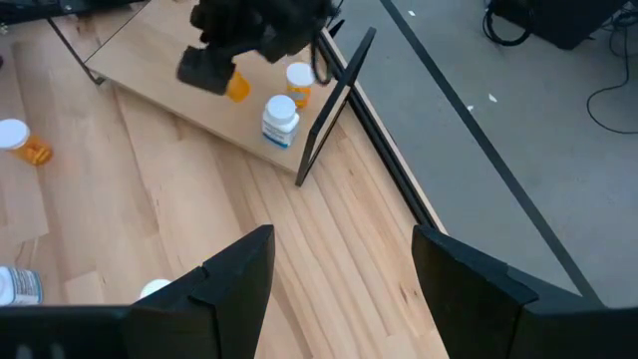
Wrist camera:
In camera coordinates, point (611, 209) has a depth of 167.6 centimeters.
From the lens, point (227, 120) is about 52.4 centimeters away.
In camera coordinates, point (47, 97) has a depth of 54.0 centimeters.
The depth of point (52, 247) is 45.6 centimeters.
Point (26, 179) sits 48.5 centimeters from the camera.
Measured from the camera, point (326, 48) sits behind point (390, 194) by 8.9 centimeters.
